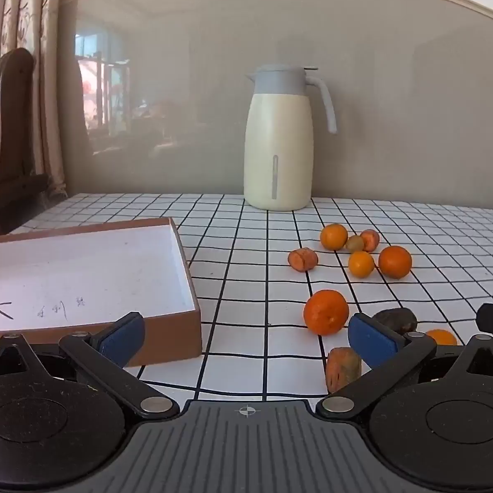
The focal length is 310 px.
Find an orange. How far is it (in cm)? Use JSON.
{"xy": [327, 308], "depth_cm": 24.1}
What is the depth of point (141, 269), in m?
0.348
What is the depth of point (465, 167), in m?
0.624
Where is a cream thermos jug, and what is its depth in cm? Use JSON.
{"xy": [279, 129], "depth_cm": 50.9}
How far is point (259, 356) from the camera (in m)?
0.232
